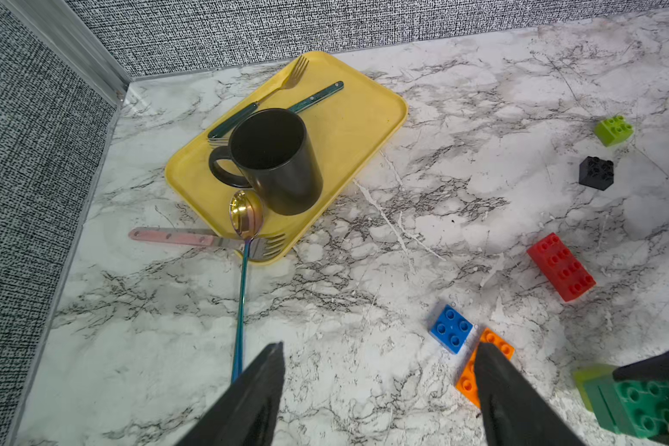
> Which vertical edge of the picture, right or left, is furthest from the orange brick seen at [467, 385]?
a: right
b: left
b
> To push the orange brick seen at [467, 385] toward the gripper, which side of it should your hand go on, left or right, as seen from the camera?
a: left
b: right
b
